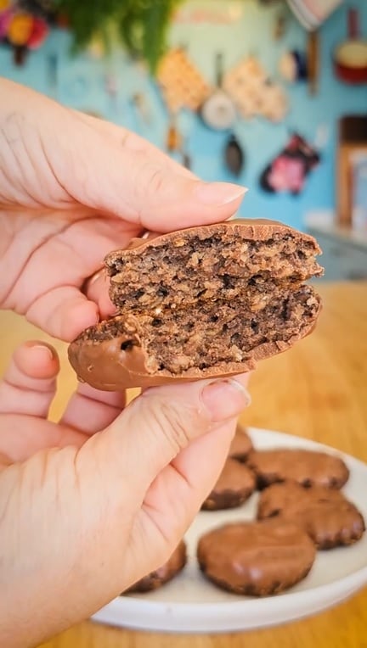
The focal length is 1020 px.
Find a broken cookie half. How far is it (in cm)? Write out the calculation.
Position in the image: (201, 305)
Endpoints: (69, 358), (319, 253)
Span in the image = √((319 - 69)² + (358 - 253)²) = 271 px
Real span ≈ 7.3 cm
Depth = focal length · real span / span in the image = 1020 · 7.3 / 271 = 27.5 cm
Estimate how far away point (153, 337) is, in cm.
27.2
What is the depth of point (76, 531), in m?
0.258
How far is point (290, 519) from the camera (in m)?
0.341
